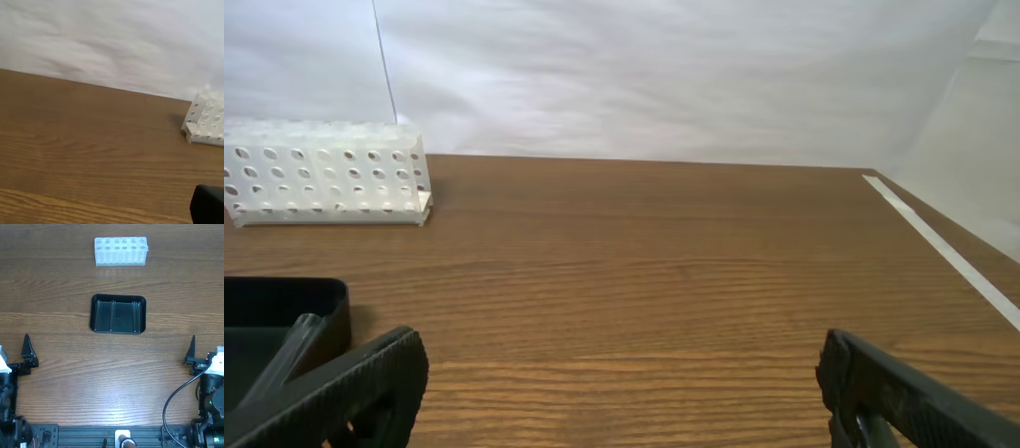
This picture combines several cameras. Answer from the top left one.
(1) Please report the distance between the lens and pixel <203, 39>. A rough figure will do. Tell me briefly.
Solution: The depth is 599 millimetres.
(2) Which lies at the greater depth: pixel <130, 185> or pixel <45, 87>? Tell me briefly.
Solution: Pixel <45, 87>, I'd say.
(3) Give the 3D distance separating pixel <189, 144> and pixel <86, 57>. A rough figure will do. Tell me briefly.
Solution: Just about 316 millimetres.
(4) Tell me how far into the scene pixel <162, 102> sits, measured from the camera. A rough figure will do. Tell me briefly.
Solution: Looks like 632 millimetres.
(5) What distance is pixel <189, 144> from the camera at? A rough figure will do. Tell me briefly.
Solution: The depth is 488 millimetres.
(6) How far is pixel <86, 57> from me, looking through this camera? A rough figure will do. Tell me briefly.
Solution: Roughly 605 millimetres.
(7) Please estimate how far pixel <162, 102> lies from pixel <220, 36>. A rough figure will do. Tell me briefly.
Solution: Somewhere around 199 millimetres.
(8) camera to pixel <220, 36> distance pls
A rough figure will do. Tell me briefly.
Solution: Around 599 millimetres.
